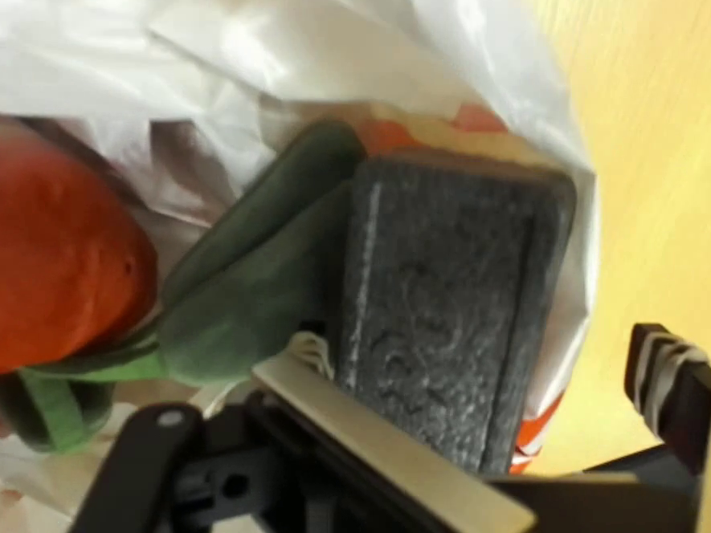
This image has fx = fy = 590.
As far as I can tell, the spot at pixel (134, 311) is 16.5 centimetres from the camera.
The camera sees the spot at pixel (687, 355) at a depth of 13.8 centimetres.
Looking through the camera, the spot at pixel (177, 158) is about 17.0 centimetres away.
